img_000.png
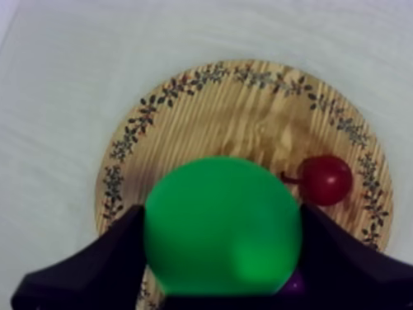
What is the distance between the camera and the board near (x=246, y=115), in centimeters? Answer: 33.2 cm
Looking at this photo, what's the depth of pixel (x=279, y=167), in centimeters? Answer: 33.1 cm
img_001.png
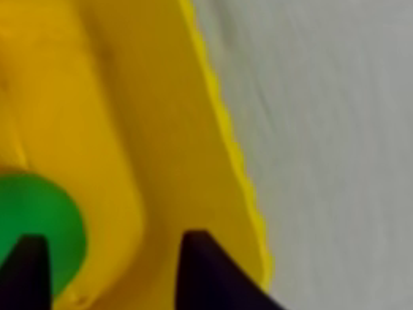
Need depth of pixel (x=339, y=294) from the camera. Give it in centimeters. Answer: 36.0 cm
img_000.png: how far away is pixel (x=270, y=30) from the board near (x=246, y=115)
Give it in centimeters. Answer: 10.2 cm
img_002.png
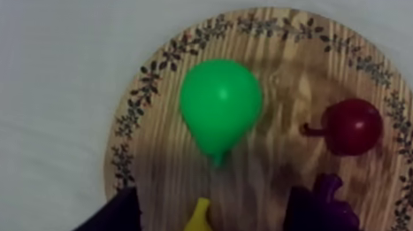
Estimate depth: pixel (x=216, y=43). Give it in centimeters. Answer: 32.9 cm
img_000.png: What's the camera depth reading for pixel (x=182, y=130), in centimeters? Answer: 33.8 cm
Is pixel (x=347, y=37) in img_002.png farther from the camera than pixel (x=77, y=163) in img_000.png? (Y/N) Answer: N
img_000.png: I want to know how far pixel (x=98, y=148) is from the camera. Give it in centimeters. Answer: 35.5 cm
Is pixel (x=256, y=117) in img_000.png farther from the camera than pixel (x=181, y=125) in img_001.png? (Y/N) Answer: Y
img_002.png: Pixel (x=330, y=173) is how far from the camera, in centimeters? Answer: 30.8 cm
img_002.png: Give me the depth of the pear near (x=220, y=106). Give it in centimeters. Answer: 27.4 cm
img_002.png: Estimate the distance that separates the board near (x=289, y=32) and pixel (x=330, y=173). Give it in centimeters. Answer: 14.1 cm
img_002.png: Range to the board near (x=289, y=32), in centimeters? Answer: 31.8 cm
